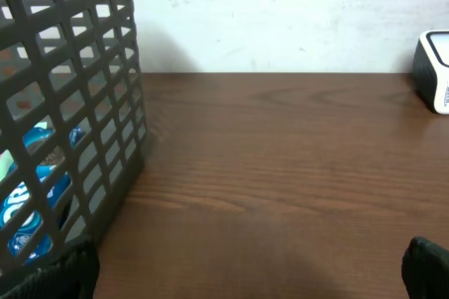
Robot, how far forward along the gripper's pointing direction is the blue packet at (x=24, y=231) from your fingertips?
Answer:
About 7.8 cm, forward only.
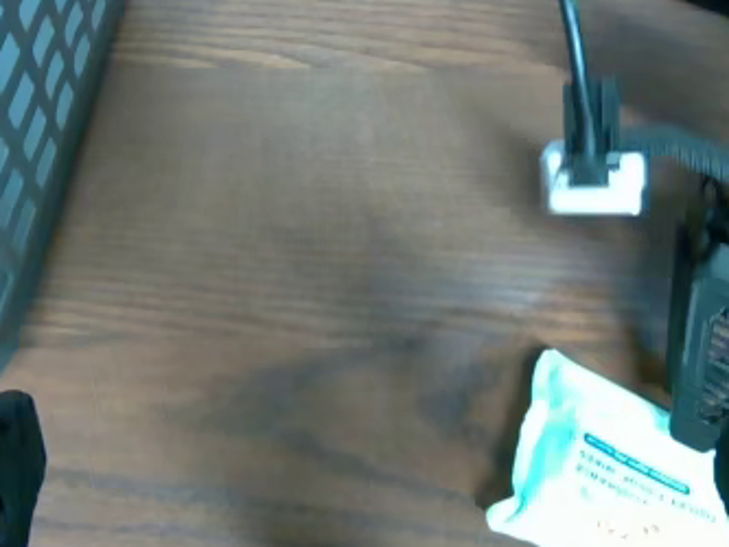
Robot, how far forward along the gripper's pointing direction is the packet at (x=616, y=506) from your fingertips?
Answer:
About 14.1 cm, forward only.
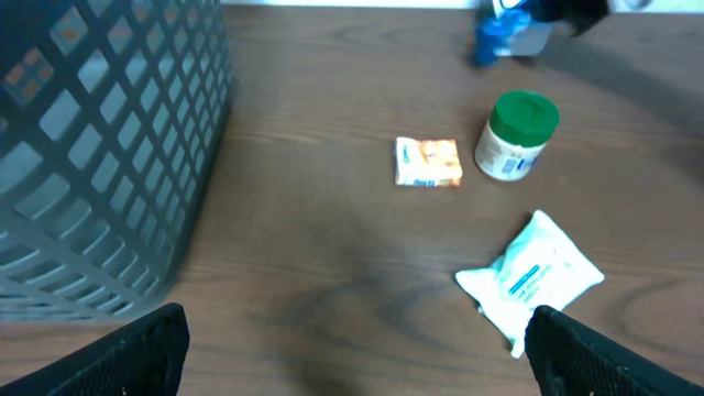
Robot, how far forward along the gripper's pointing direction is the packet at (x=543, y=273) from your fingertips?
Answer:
About 19.2 cm, forward only.
